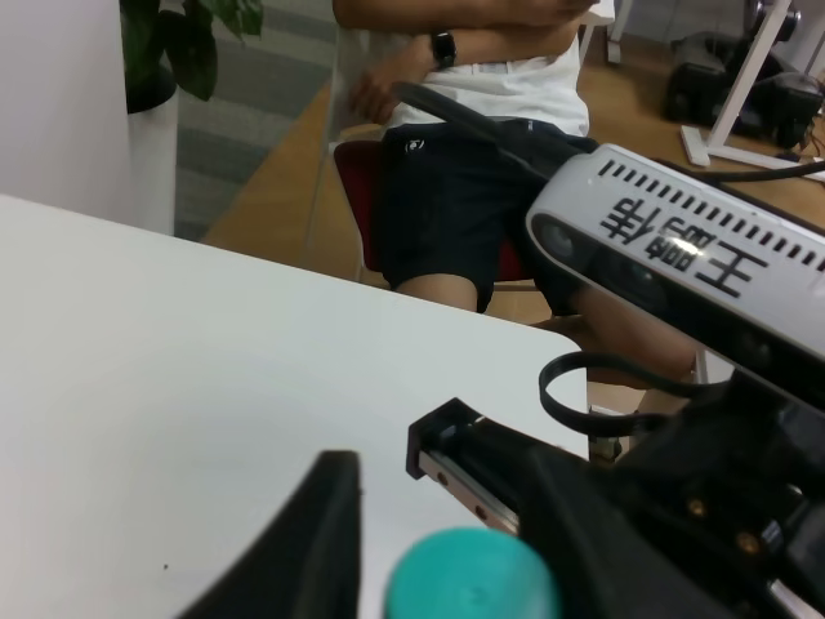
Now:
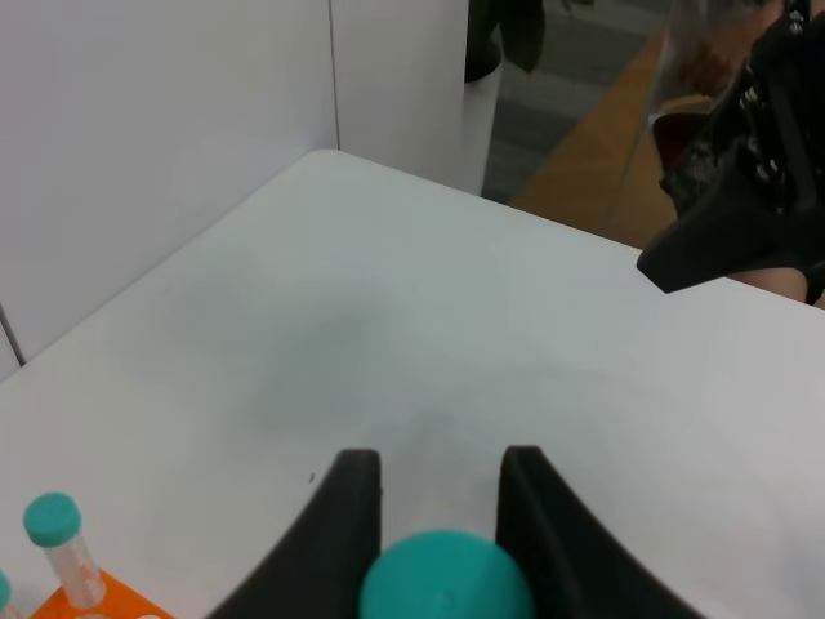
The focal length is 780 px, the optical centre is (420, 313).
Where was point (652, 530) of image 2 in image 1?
hidden
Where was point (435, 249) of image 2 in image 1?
[80, 285]
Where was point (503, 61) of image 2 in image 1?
[178, 89]
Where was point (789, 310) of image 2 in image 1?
[440, 315]
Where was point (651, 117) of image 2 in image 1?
[331, 146]
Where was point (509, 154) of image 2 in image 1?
[202, 185]
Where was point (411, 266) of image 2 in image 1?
[52, 306]
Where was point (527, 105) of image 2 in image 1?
[217, 135]
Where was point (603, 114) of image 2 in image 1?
[295, 143]
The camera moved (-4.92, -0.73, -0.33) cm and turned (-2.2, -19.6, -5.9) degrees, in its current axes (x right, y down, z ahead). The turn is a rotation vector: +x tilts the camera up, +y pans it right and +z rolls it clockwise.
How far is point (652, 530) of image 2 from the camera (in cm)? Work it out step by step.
Same point in image 1: hidden, so can't triangulate
Depth by eye ≈ 44.7 cm
